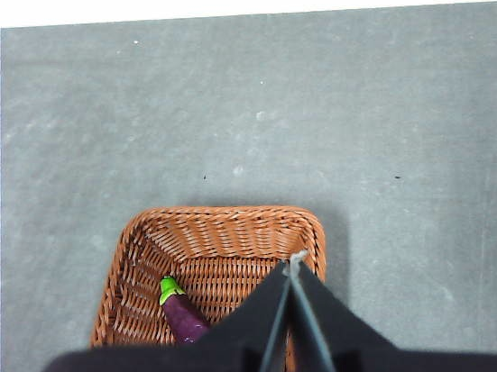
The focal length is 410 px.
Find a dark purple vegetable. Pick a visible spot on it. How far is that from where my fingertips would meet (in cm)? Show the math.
Where the fingertips would meet: at (295, 268), depth: about 13.4 cm
Dark purple vegetable: at (184, 317), depth: about 35.7 cm
Ahead = object depth - fingertip depth = 35.7 - 13.4 = 22.3 cm
Right of the fingertips: about -9.7 cm
Down from the fingertips: about 8.6 cm
Distance = sqrt(ahead^2 + right^2 + down^2) = sqrt(22.3^2 + (-9.7)^2 + 8.6^2) = 25.8 cm
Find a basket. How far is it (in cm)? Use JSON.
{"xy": [216, 237], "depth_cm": 40.2}
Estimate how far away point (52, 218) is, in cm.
47.4
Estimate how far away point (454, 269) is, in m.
0.399
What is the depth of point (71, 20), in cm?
64.3
